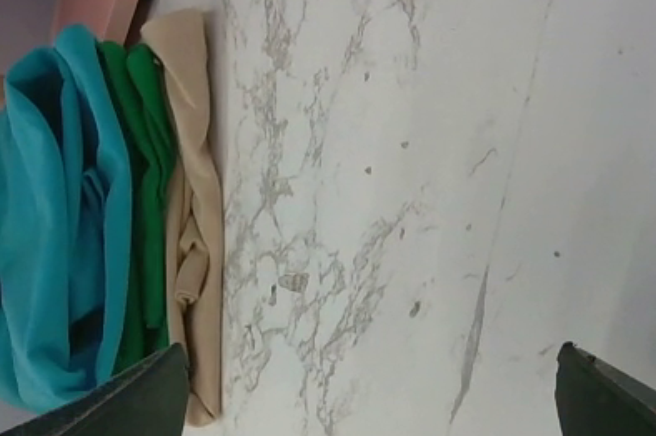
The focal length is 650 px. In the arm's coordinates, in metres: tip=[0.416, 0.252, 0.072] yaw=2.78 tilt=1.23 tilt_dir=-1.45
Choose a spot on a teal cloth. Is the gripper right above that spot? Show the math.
Teal cloth: at (34, 200)
Spot straight below the gripper: (535, 359)
Gap right in the image ≈ -0.278 m
Gap up in the image ≈ 0.088 m
Image right, in the arm's axes = (cos(yaw), sin(yaw)) = (cos(2.78), sin(2.78)) = (-0.935, 0.354)
Image up, in the arm's axes = (-sin(yaw), cos(yaw)) = (-0.354, -0.935)
Move = gap right · image right + gap up · image up = -0.278 · (-0.935, 0.354) + 0.088 · (-0.354, -0.935) = (0.229, -0.181) m
New position = tip + move = (0.416, 0.252) + (0.229, -0.181) = (0.645, 0.071) m
Distance to move = √(0.229² + (-0.181)²) = 0.292 m
Lined up (within 0.02 m)? 0.292 ≥ 0.02, so no
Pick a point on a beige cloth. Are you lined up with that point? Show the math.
Beige cloth: at (173, 37)
Spot straight below the gripper: (535, 359)
Gap right in the image ≈ -0.216 m
Gap up in the image ≈ 0.175 m
Image right, in the arm's axes = (cos(yaw), sin(yaw)) = (cos(2.78), sin(2.78)) = (-0.935, 0.354)
Image up, in the arm's axes = (-sin(yaw), cos(yaw)) = (-0.354, -0.935)
Move = gap right · image right + gap up · image up = -0.216 · (-0.935, 0.354) + 0.175 · (-0.354, -0.935) = (0.140, -0.240) m
New position = tip + move = (0.416, 0.252) + (0.140, -0.240) = (0.556, 0.012) m
Distance to move = √(0.140² + (-0.240)²) = 0.278 m
Lined up (within 0.02 m)? 0.278 ≥ 0.02, so no
